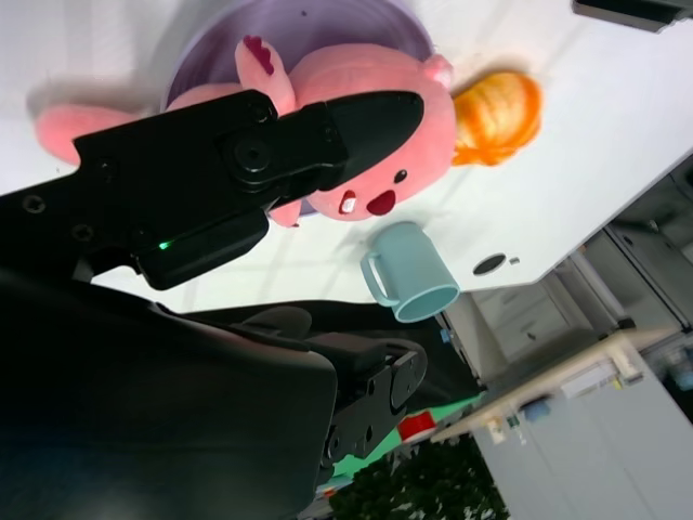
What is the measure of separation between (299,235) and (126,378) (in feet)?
1.32

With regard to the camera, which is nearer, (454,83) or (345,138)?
(345,138)

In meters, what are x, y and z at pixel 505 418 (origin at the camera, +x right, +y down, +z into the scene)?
(0.887, 0.888, 2.423)

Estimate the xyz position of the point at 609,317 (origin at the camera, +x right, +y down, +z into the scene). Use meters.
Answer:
(1.187, 0.251, 1.937)

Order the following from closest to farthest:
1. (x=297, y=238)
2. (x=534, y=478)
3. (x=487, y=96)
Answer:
(x=487, y=96) < (x=297, y=238) < (x=534, y=478)

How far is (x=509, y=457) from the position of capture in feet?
7.88

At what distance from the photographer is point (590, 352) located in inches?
72.01

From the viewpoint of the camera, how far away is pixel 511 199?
549 mm

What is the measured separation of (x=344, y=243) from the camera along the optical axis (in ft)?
1.64

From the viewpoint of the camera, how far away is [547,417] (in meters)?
2.24

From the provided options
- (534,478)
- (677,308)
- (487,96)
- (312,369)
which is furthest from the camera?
(534,478)

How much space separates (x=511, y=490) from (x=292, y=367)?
109.88 inches

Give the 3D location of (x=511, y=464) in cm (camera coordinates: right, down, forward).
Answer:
(91.3, 113.5, 238.9)

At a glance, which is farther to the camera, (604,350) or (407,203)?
(604,350)

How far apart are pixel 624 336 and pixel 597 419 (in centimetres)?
52.1

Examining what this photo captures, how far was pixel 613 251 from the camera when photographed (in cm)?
219.3

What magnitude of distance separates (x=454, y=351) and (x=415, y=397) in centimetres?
20.8

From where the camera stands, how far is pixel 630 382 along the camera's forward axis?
1948 mm

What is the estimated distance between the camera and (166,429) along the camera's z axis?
0.06 meters

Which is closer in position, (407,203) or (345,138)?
(345,138)

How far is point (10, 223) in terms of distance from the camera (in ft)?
0.20
